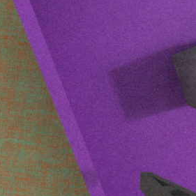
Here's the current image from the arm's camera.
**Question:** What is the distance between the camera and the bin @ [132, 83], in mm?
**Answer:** Maybe 198mm.

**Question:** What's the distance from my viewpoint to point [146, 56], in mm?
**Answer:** Depth: 196mm.

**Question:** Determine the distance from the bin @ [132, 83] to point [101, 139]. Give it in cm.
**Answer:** About 3.9cm, straight-line.

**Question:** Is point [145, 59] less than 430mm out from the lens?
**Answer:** yep

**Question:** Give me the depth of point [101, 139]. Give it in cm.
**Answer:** I'd say 20.0cm.

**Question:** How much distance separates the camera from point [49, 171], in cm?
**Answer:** Approximately 20.1cm.

